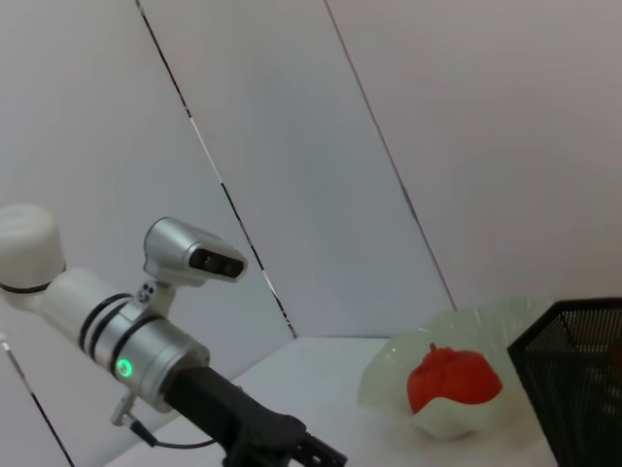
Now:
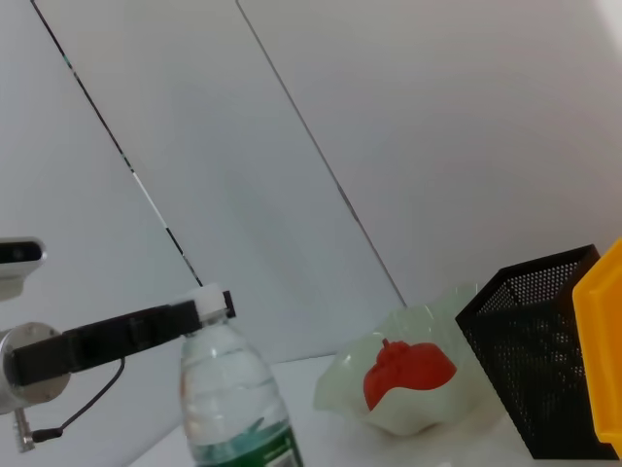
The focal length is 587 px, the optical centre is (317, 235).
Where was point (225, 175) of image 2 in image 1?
[288, 156]
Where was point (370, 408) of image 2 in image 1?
[413, 411]
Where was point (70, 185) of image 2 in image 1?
[139, 150]
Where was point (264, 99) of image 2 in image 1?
[334, 89]
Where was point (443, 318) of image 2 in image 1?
[490, 323]
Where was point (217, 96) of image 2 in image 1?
[287, 80]
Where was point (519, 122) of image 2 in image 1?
[592, 148]
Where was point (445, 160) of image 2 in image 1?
[511, 173]
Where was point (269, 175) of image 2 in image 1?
[331, 162]
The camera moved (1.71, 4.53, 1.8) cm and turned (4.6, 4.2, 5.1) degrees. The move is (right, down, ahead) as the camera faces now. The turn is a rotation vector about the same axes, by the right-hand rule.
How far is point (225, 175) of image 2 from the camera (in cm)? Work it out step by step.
Same point in image 1: (288, 156)
Lens distortion: small
Corrected for the turn = (288, 156) rotated by (-4.6, -4.2, -5.1) degrees = (240, 208)
Parallax in y = 208 - 175 = 33 px
Pixels from centre = 208 - 235 = -27 px
Depth = (focal length * move down - pixels from centre * move ahead) / parallax = (587 * 4.53 - (-27) * 1.8) / 33 = (2659.11 - (-48.6)) / 33 = 2707.71 / 33 = 82.1 cm
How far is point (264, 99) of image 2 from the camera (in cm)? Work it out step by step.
Same point in image 1: (334, 89)
Lens distortion: small
Corrected for the turn = (334, 89) rotated by (-4.6, -4.2, -5.1) degrees = (280, 139)
Parallax in y = 139 - 99 = 40 px
Pixels from centre = 139 - 235 = -96 px
Depth = (focal length * move down - pixels from centre * move ahead) / parallax = (587 * 4.53 - (-96) * 1.8) / 40 = (2659.11 - (-172.8)) / 40 = 2831.91 / 40 = 70.8 cm
